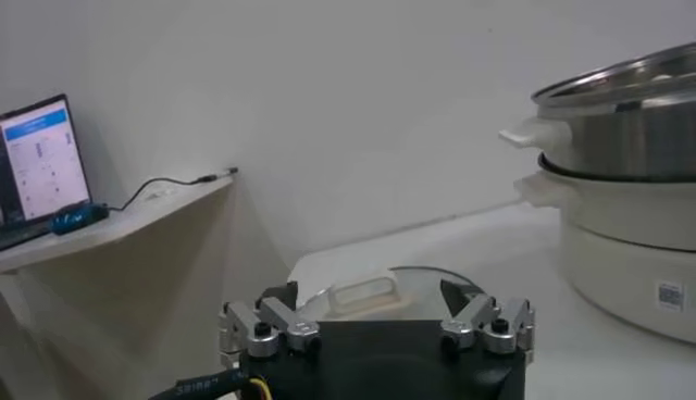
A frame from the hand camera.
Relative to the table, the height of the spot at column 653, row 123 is 192mm.
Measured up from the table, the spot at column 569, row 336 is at 0mm.
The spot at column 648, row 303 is 41mm above the table.
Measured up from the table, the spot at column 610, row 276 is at 55mm.
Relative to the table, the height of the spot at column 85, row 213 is 228mm.
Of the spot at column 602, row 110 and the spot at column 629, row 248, the spot at column 629, row 248 is lower.
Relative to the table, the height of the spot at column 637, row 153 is 170mm.
